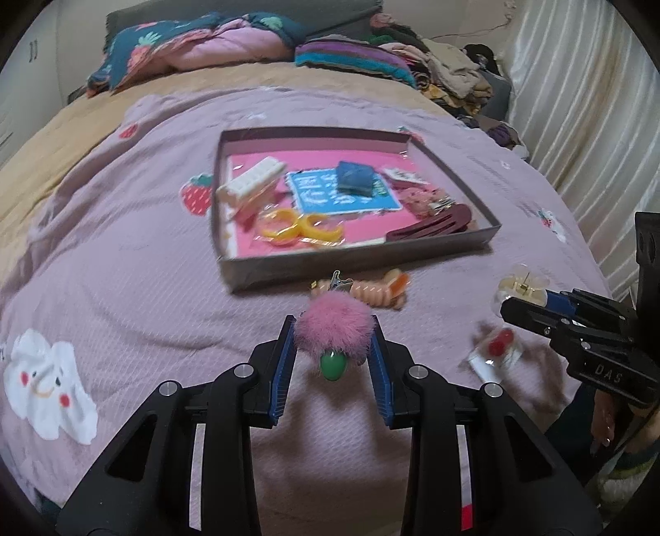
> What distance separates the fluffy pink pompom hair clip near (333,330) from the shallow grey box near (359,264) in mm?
113
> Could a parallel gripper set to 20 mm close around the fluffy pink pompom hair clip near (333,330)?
No
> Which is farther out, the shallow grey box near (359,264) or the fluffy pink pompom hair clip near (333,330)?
shallow grey box
